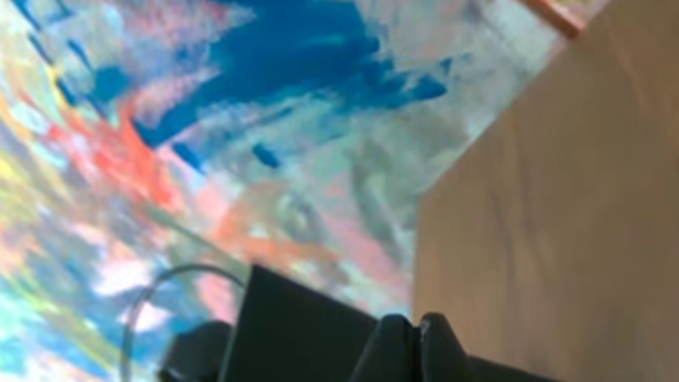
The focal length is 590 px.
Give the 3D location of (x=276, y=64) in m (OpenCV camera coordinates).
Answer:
(-0.107, -0.219, 1.019)

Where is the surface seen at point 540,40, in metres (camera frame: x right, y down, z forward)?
(0.321, -0.239, 0.895)

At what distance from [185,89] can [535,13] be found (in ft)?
2.051

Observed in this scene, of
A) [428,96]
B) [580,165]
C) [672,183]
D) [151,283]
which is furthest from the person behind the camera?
[151,283]

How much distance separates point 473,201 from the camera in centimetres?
87.9

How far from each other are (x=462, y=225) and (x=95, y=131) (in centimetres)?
74.1

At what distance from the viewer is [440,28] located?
91.6 centimetres

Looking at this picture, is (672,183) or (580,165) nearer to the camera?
(672,183)

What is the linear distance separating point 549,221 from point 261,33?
1.886ft

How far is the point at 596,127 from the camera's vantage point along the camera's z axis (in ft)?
2.230

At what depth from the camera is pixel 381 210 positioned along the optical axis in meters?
1.175

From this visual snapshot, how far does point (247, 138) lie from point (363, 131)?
22.4 centimetres

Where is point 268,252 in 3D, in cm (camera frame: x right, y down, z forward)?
(-14.7, 13.1, 130.7)

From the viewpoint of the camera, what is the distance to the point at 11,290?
155.4cm

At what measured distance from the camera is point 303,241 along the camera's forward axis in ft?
4.161

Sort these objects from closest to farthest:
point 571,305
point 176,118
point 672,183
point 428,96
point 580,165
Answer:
point 672,183
point 571,305
point 580,165
point 428,96
point 176,118

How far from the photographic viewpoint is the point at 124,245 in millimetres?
1377

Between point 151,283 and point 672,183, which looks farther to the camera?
point 151,283

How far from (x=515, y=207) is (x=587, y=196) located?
0.139 metres

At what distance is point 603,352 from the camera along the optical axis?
1.636 feet

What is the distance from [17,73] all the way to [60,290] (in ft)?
1.982

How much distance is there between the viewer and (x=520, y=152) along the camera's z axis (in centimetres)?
82.3

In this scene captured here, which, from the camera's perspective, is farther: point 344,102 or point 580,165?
point 344,102
